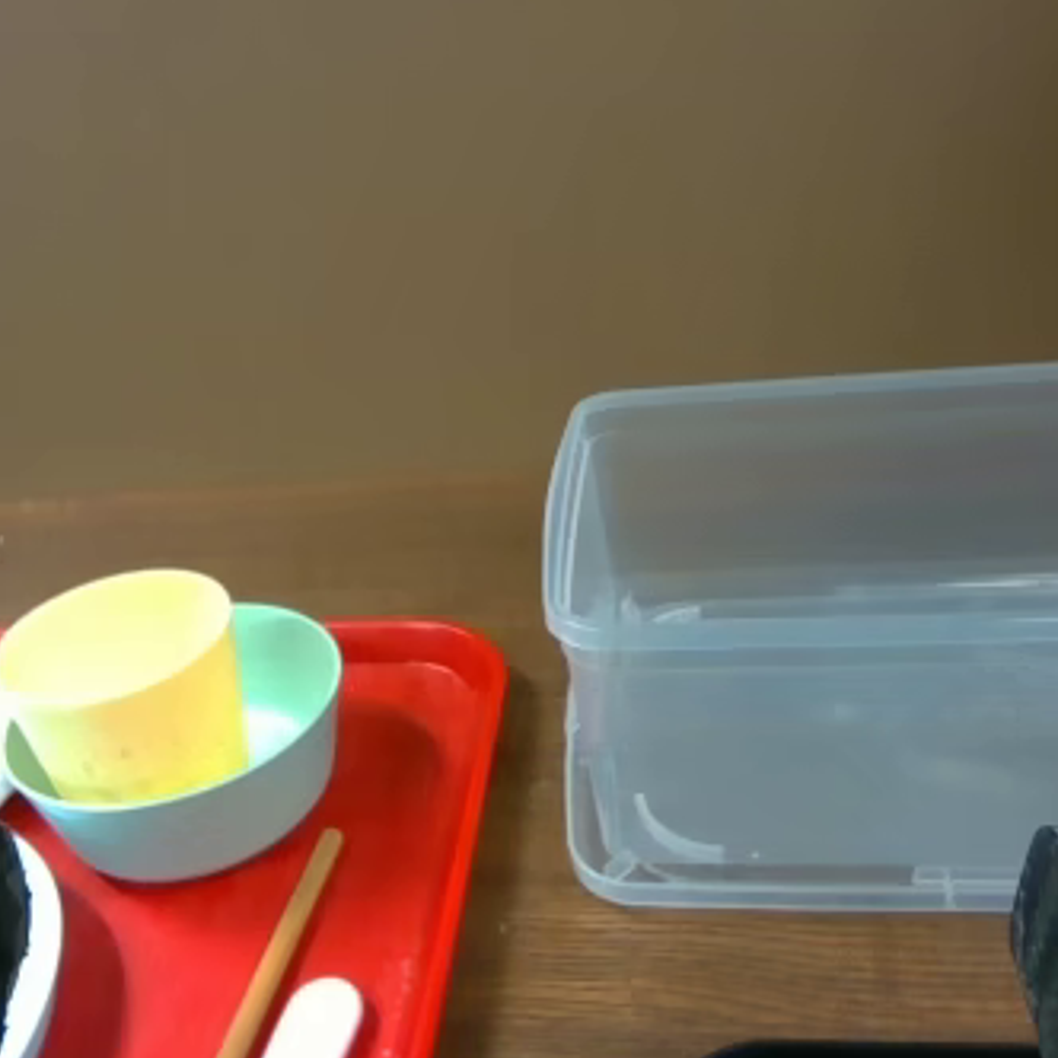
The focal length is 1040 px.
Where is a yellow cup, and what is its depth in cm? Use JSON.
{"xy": [87, 658], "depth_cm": 33.8}
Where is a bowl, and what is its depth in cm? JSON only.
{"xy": [157, 839], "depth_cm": 32.4}
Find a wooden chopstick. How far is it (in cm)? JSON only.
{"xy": [291, 925], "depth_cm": 32.1}
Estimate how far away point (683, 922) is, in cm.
31.5
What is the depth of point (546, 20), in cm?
51.6
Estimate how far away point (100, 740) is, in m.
0.309
